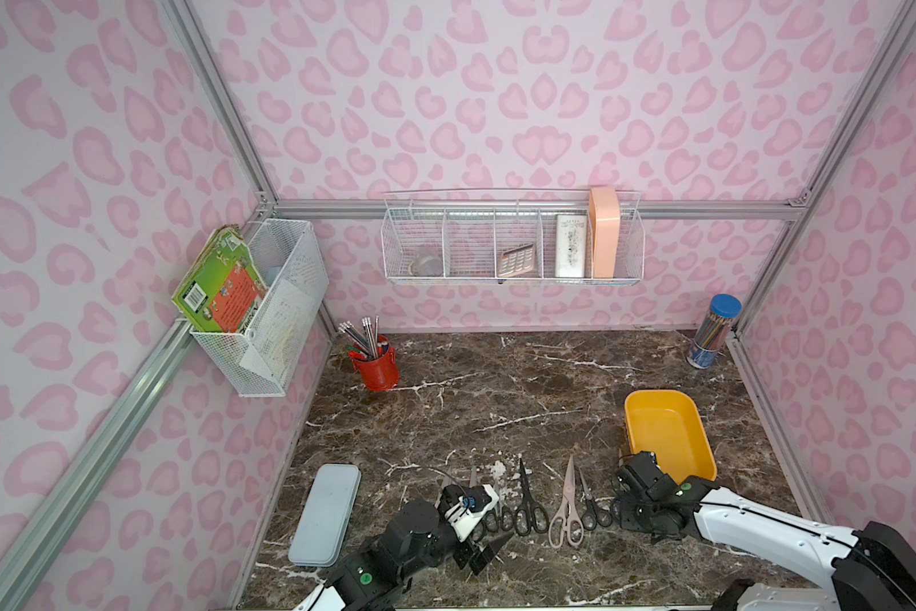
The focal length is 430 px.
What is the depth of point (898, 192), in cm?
76.7
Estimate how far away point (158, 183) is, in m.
0.682
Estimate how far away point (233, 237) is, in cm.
73.5
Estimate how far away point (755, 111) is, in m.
0.842
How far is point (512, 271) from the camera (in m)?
0.924
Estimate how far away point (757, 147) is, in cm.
89.2
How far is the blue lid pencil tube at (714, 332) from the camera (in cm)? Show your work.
Edge pixels: (695, 369), (733, 294)
Real span ≈ 22.0 cm
Apparent span = √((733 − 695)² + (369 − 294)²) = 84 px
Distance from the camera = focal length × real span / apparent span = 430 × 22.0 / 84 = 112.6 cm
